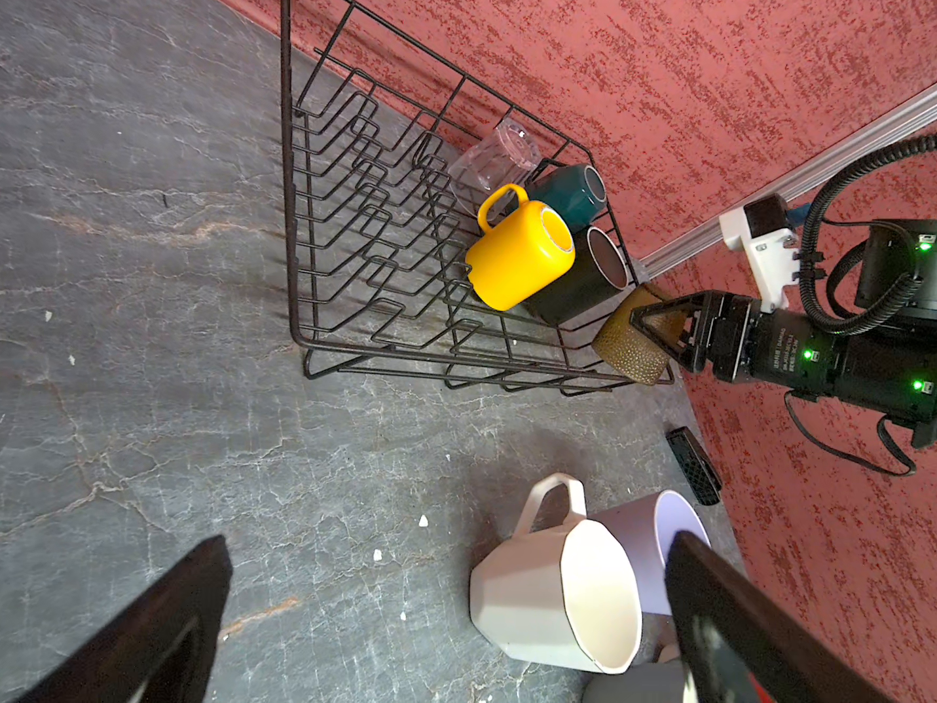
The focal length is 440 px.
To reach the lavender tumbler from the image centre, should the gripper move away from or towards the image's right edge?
towards
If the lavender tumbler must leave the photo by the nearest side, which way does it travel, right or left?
right
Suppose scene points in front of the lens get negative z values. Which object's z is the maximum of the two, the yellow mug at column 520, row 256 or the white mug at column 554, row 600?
the white mug
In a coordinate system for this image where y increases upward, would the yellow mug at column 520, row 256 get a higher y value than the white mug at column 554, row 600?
yes
